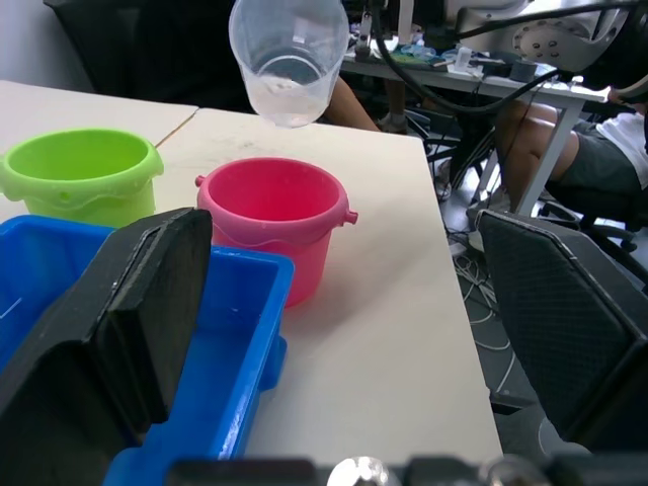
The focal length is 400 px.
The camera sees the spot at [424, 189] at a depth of 19.3 inches.
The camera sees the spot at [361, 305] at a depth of 12.7 inches.
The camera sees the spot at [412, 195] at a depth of 18.7 inches.
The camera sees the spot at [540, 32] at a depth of 11.7 inches.
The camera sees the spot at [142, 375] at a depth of 2.5 inches.
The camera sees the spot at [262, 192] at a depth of 13.2 inches.
